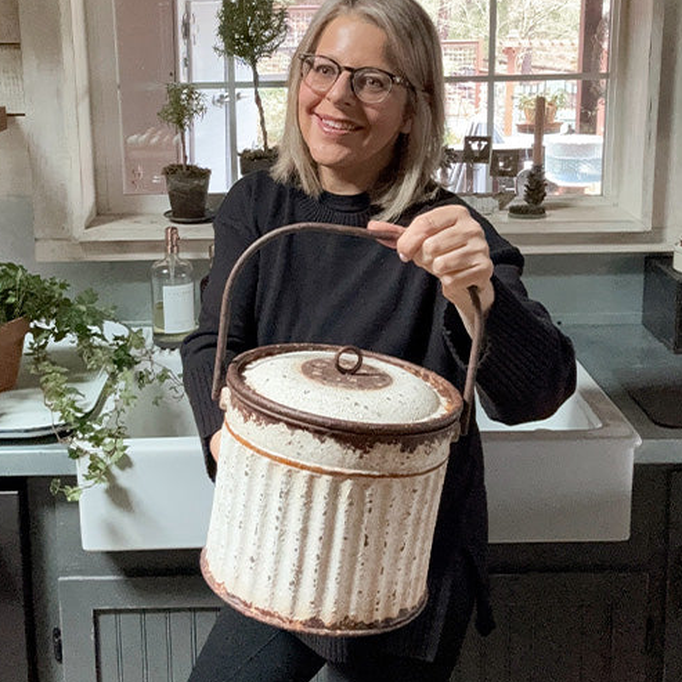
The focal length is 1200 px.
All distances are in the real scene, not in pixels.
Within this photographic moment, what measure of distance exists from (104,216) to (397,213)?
1.05 m

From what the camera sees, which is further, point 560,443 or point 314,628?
point 560,443

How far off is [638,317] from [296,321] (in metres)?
1.09

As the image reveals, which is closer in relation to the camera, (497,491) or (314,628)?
(314,628)

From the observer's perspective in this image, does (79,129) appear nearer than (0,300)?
No

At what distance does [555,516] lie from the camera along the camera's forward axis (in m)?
1.79

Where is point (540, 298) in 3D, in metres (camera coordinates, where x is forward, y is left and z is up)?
(2.39, -0.40, 0.09)

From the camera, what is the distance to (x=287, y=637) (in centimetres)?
153

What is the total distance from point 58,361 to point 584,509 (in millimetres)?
940

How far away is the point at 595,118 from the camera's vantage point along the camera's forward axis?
2448mm

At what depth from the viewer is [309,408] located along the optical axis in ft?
3.49

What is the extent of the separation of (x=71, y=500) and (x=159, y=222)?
82 centimetres

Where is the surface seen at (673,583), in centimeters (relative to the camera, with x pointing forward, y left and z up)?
(190, -52, -38)

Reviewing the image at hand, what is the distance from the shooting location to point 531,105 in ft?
7.97

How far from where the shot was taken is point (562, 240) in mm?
2333

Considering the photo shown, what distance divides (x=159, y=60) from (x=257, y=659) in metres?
1.31

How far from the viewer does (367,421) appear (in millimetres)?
1062

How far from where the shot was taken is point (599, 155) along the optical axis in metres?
2.47

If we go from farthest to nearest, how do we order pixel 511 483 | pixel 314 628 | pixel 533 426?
pixel 533 426, pixel 511 483, pixel 314 628

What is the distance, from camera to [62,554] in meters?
1.85

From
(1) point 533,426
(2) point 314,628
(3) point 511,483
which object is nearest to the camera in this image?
(2) point 314,628

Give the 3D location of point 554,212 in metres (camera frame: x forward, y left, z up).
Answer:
(2.45, -0.43, 0.26)

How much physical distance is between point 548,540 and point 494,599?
0.15 m
